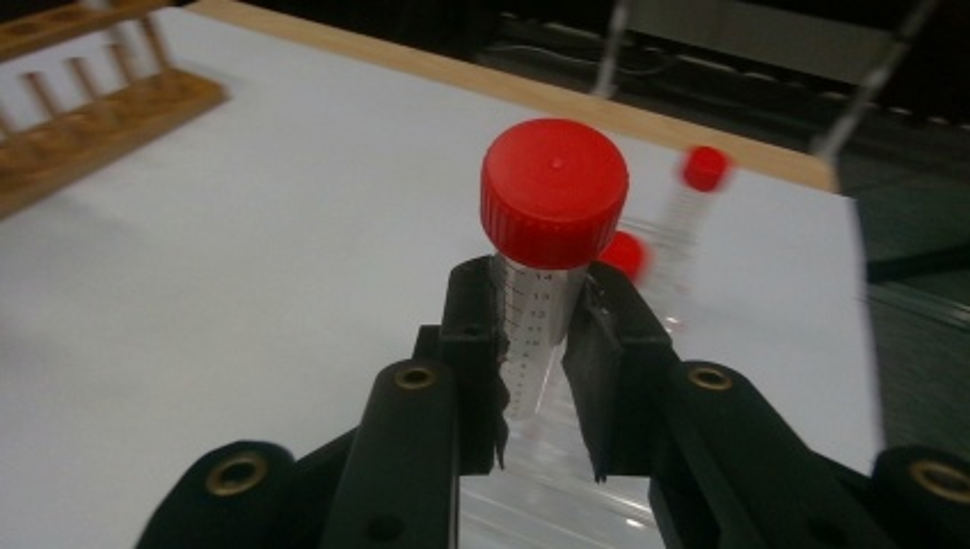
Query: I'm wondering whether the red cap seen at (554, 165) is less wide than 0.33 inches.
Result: No.
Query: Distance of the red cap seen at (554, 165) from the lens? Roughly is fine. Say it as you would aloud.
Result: Three inches.
